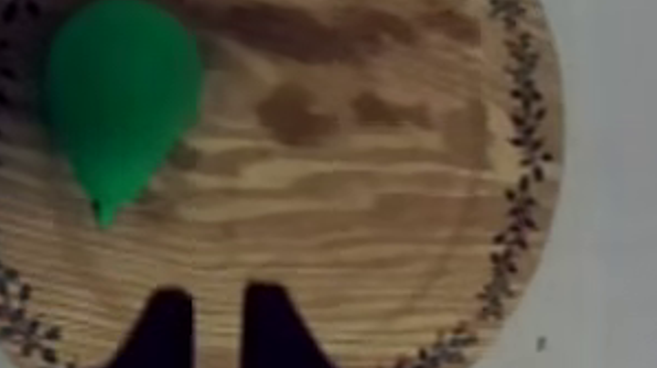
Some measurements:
- I need the actual distance from pixel column 563, row 239 to pixel column 87, row 67, not the on-screen one.
- Roughly 10.8 inches.
- Tell me: pixel column 256, row 166 or pixel column 87, row 67, which is nearer the camera?
- The nearer one is pixel column 87, row 67.
- Report the point-to-point distance between pixel column 256, row 166 and pixel column 620, row 336.
- About 9.9 inches, straight-line.
- How far would I have to move to get from pixel column 219, row 166 to pixel column 27, row 256 in a straight line?
- That's roughly 3.6 inches.
- Compare pixel column 563, row 239 with pixel column 219, row 166: which one is closer to the camera?
- Pixel column 219, row 166, by the look of it.
